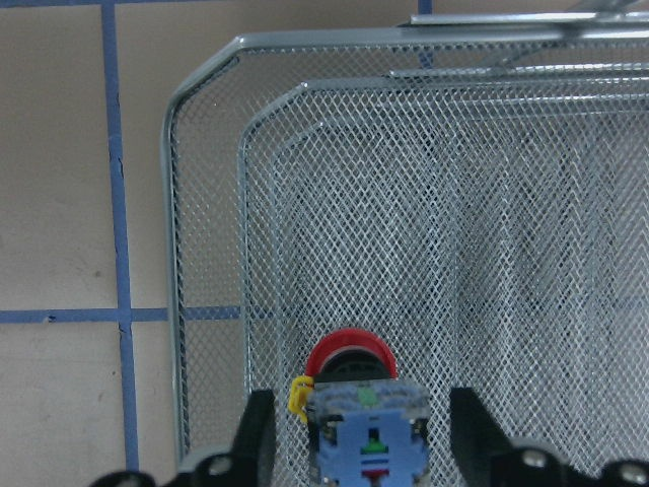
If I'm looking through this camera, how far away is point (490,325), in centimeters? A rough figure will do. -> 35
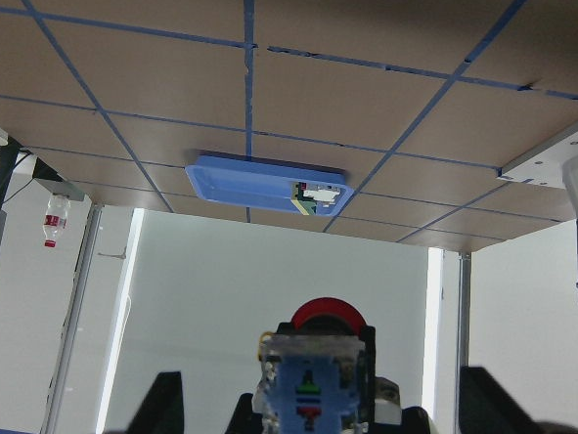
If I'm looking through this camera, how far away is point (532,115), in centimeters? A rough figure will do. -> 59
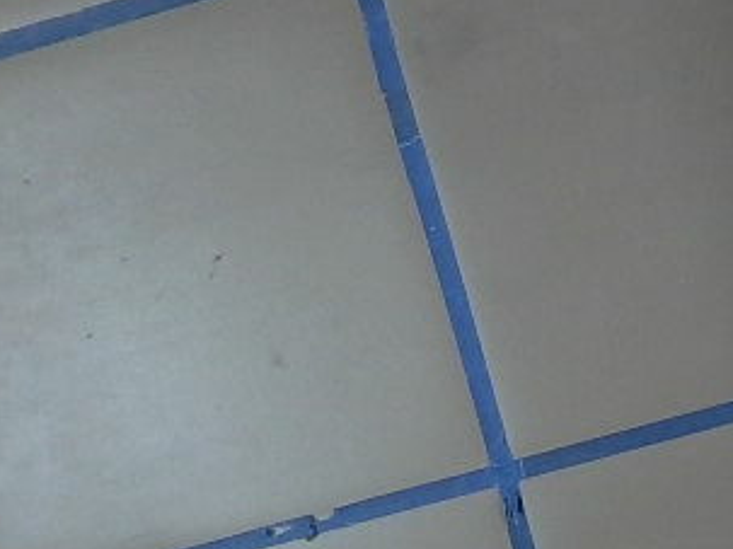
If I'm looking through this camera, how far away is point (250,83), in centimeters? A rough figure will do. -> 48
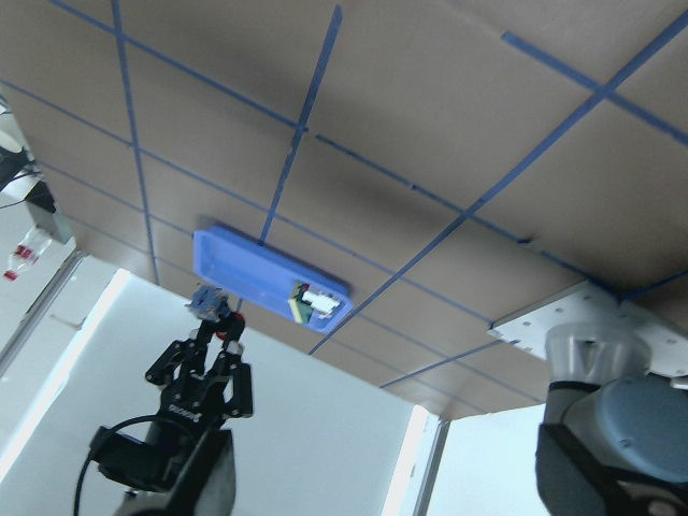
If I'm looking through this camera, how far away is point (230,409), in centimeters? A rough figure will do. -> 61
